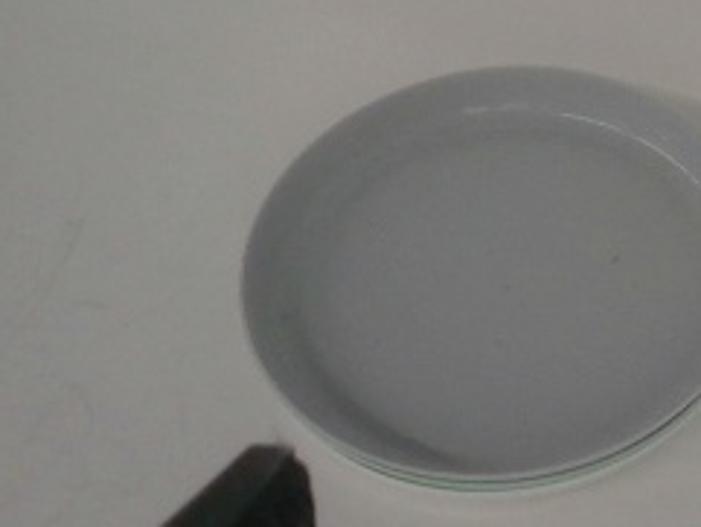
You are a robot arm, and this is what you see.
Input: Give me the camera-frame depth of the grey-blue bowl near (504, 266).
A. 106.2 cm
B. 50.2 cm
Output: B
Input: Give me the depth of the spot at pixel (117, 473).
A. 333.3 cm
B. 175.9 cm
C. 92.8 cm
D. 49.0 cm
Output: D
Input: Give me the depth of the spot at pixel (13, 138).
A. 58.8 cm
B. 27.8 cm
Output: A
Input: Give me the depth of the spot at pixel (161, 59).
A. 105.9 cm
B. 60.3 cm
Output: B
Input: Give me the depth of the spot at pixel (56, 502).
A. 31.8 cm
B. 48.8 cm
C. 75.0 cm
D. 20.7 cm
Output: B
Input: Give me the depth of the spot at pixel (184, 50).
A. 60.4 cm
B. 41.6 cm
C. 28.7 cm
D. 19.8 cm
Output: A
